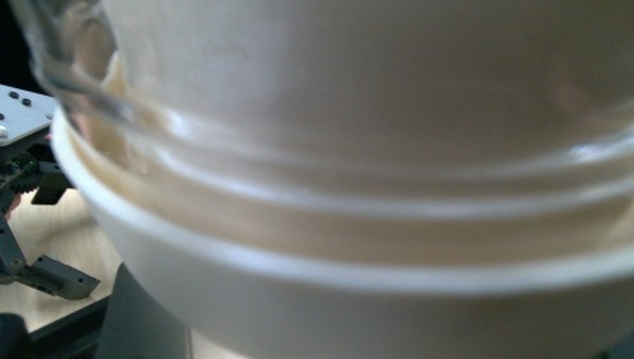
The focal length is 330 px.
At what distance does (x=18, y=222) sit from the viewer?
293 millimetres

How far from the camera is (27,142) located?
9.03 inches

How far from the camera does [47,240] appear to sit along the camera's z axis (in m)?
0.279

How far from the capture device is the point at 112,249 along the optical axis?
27.8cm

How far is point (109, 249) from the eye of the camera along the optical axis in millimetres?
278

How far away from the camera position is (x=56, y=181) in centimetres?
25.5

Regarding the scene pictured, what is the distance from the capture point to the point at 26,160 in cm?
23.7

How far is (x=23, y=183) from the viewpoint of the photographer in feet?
0.782
